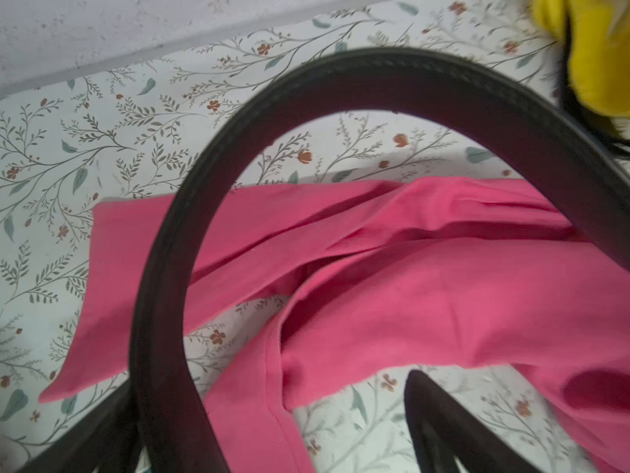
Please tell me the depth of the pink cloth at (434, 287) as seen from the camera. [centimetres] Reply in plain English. 21.3 centimeters or so.
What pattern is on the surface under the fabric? It has a print of thin curling stems with leaves and small orange-brown flowers on a pale background.
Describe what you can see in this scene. A bright pink piece of fabric lies loosely folded across a light surface printed with leaves and flowers. A dark curved band arches across the view close to the camera. Part of something yellow shows in the top right corner, next to something dark.
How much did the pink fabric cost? Can't tell from the photo.
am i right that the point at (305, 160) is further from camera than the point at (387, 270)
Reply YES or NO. YES
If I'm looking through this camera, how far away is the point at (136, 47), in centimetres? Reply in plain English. Roughly 32.7 centimeters.
